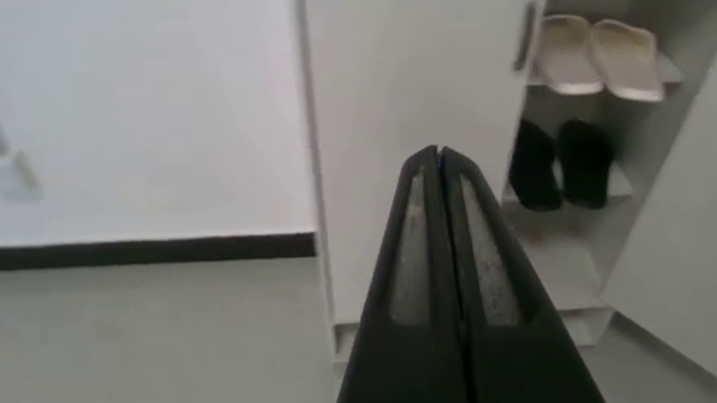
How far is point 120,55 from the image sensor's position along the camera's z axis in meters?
0.841

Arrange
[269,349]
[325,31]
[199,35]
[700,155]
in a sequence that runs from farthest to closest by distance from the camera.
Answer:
[269,349], [199,35], [700,155], [325,31]

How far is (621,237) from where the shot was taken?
84.9cm

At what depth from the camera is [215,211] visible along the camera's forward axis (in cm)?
108.6

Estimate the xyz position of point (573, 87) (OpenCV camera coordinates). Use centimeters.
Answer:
(25.9, -13.8, 61.5)

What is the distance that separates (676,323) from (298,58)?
720 mm

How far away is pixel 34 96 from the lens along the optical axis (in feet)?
2.908

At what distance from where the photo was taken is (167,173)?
3.319ft

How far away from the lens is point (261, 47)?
837mm

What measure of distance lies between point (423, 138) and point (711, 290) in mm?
499

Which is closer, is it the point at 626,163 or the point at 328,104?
the point at 328,104

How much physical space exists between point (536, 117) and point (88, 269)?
0.972 metres

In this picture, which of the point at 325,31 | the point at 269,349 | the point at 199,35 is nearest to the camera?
the point at 325,31

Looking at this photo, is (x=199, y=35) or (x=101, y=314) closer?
(x=199, y=35)

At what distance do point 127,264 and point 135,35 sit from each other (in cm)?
54.4

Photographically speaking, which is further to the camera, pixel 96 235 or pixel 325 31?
pixel 96 235

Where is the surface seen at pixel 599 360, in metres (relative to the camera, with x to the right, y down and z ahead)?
(0.464, 0.308, 0.991)

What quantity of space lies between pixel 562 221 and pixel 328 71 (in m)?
0.690

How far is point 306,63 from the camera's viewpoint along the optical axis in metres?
0.531

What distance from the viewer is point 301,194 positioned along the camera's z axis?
1056 mm

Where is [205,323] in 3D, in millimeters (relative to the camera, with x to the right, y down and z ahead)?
(-299, 240, 1068)

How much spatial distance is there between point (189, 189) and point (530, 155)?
2.092 feet

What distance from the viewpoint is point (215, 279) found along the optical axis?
3.754 ft
